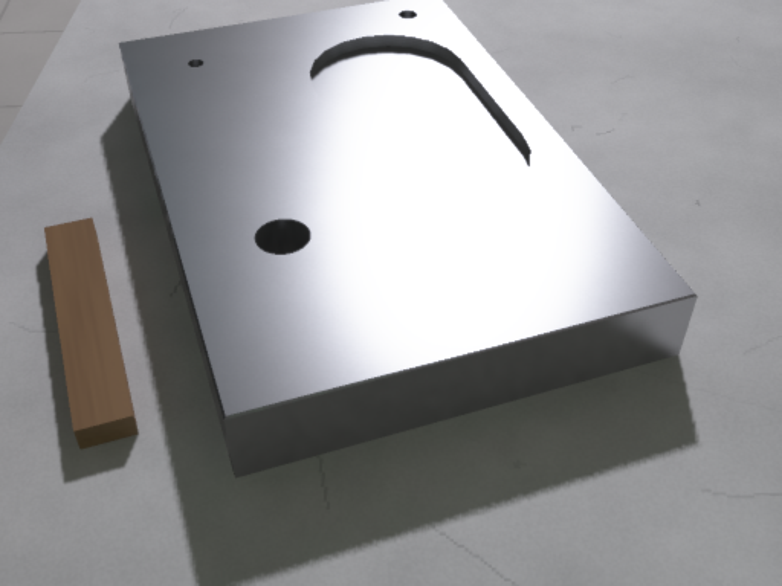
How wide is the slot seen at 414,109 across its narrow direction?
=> 0.048 m.
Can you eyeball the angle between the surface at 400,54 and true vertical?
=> 89°.
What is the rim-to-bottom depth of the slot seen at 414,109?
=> 0.004 m.
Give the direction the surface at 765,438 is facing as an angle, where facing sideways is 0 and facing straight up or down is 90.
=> 90°.
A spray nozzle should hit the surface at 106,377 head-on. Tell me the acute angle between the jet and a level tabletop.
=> 90°.
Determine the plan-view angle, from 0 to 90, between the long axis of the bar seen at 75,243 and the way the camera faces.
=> 20°.
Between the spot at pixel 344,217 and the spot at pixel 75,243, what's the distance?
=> 0.073 m.
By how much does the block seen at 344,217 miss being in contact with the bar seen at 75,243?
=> 0.018 m.
